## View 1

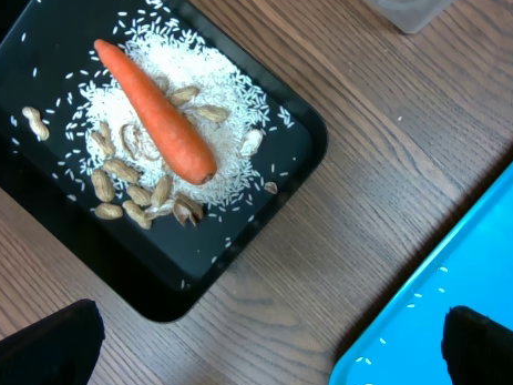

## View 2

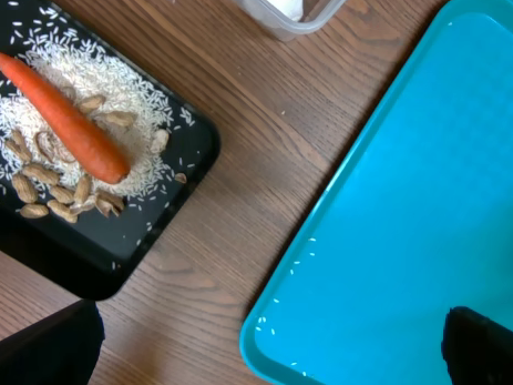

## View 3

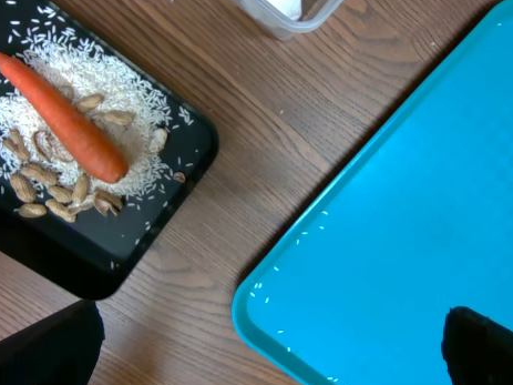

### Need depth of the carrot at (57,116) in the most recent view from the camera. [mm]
285 millimeters

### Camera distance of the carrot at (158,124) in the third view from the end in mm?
244 millimeters

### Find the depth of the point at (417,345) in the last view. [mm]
371 millimeters

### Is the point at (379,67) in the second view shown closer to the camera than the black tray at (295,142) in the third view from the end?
no

